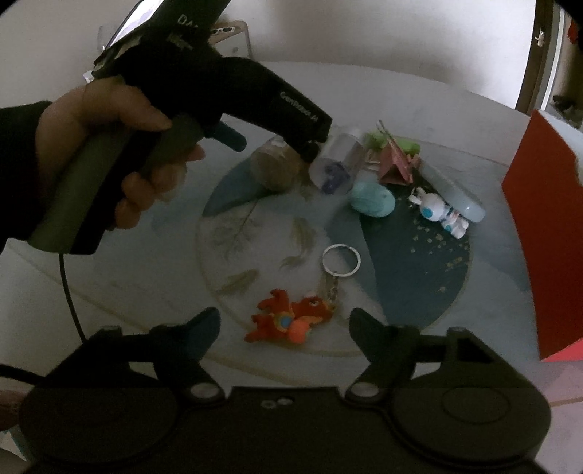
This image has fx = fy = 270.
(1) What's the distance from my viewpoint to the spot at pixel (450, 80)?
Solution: About 0.792 m
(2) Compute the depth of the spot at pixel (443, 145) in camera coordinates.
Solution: About 0.277 m
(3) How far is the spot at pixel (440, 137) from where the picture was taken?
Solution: About 0.287 m
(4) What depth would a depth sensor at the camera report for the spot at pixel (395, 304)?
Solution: About 0.175 m
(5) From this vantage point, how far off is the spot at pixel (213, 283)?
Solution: About 0.199 m
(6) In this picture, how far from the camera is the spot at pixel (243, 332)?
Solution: About 0.176 m
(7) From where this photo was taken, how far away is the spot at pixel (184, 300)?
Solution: About 0.191 m
